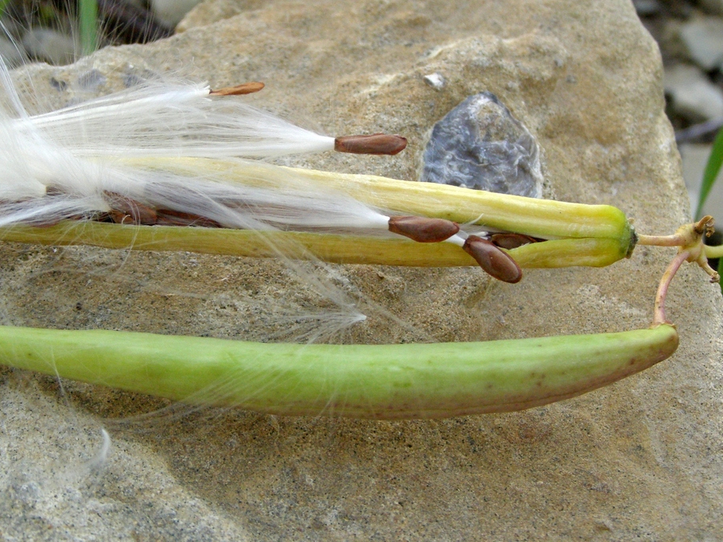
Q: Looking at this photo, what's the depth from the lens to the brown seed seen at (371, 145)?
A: 11.1 cm
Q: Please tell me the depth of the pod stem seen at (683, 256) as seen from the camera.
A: 11.4 cm
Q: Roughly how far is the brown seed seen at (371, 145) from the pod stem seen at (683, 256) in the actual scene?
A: 3.1 cm
